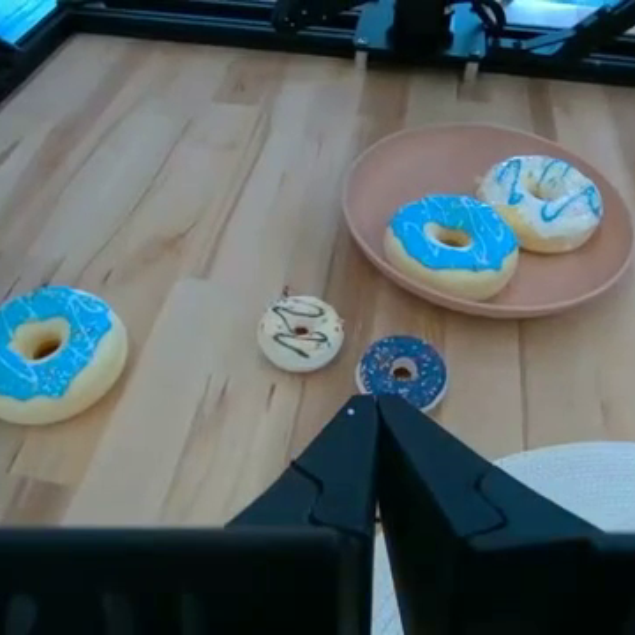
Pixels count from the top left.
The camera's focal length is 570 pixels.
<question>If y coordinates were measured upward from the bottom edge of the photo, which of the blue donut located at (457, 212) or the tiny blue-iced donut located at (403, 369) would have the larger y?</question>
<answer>The blue donut</answer>
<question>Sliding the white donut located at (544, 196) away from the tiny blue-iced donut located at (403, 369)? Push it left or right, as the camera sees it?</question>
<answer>Right</answer>
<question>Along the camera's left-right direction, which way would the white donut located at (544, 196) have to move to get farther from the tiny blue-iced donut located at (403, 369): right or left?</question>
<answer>Right</answer>
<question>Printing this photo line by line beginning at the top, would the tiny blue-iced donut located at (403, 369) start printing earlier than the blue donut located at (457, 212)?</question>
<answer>No</answer>
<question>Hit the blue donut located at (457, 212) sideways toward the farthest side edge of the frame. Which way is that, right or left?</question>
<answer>Left</answer>
